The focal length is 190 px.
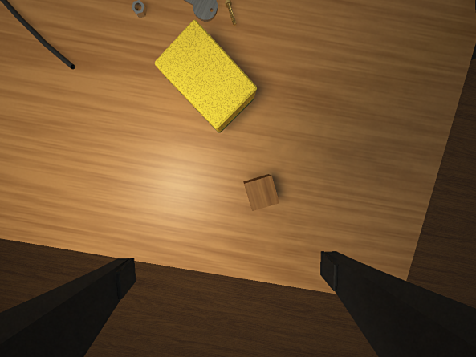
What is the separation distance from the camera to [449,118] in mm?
234

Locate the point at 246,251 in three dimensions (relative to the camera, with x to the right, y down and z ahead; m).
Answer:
(0.010, 0.097, 0.246)

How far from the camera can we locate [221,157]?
0.235 m

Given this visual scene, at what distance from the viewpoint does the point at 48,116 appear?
22.8 cm

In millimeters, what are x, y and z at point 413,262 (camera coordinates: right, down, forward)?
(845, 403, 909)

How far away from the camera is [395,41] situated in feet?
0.740

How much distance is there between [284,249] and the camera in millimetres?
247

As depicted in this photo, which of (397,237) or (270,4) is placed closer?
(270,4)

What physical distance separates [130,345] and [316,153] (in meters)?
1.305

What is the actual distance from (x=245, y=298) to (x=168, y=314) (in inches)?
15.64

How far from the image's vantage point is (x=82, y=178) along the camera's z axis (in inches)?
9.25

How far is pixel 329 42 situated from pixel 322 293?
3.444 feet

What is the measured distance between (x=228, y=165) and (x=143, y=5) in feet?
0.669

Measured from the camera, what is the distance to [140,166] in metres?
0.235

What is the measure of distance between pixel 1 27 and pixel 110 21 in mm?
129

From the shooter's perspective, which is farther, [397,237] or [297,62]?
[397,237]

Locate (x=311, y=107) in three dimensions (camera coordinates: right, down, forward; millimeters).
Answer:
(89, -86, 231)

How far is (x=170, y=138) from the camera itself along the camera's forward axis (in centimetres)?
23.2

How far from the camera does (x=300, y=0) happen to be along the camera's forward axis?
0.220 metres

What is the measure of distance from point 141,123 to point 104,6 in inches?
5.43
